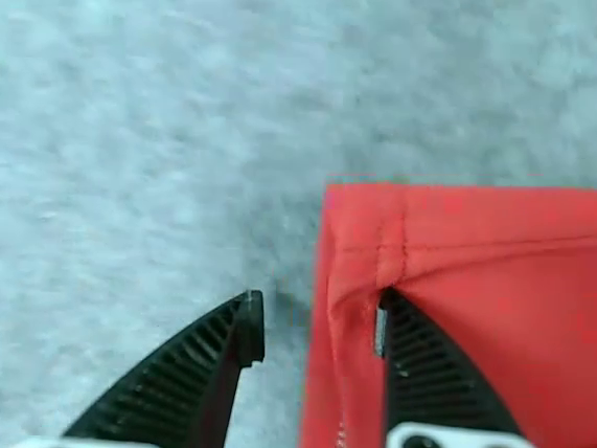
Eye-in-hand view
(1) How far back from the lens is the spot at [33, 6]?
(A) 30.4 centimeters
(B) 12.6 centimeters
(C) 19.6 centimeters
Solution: (B)
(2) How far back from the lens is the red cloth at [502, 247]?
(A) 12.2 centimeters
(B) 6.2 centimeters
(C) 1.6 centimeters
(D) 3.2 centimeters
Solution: (A)
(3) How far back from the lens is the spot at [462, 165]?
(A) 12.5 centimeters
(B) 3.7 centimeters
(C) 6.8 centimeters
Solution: (A)
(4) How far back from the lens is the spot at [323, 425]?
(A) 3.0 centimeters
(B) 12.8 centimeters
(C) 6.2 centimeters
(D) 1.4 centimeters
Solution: (B)
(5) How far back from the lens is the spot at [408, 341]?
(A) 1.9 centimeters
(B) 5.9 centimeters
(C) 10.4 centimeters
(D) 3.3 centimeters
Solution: (C)
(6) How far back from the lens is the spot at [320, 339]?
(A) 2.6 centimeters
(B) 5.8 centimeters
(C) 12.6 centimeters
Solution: (C)
